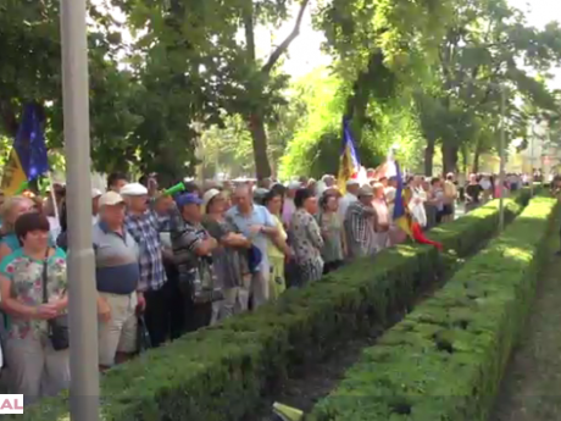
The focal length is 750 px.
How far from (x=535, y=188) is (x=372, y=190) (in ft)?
124

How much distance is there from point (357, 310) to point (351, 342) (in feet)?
1.16

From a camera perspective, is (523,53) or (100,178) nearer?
(100,178)

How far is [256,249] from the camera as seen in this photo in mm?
7632

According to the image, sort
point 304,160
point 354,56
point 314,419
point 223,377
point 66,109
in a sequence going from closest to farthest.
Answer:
point 66,109
point 314,419
point 223,377
point 354,56
point 304,160

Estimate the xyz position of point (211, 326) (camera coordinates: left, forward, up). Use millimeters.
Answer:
(549, 5947, -924)

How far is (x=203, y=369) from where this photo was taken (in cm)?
471

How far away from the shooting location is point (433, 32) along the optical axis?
14.8 m

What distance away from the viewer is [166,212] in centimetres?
723

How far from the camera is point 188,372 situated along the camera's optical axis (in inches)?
180

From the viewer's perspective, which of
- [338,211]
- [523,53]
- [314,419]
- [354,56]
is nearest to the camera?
[314,419]

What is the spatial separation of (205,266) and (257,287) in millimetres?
1149

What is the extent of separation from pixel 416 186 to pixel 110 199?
11959mm

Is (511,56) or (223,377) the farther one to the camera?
(511,56)

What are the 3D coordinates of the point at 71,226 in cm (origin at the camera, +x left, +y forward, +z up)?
(73, 262, -6)

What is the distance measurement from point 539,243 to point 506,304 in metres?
7.15

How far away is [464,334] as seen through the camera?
5606mm

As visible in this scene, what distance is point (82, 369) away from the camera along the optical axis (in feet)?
8.73

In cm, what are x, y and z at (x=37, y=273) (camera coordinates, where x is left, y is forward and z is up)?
(158, 485, -41)

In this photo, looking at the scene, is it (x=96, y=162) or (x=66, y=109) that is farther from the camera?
(x=96, y=162)

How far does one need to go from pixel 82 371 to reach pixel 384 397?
1.97 metres

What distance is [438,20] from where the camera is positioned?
47.2ft

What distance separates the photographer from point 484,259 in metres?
10.2
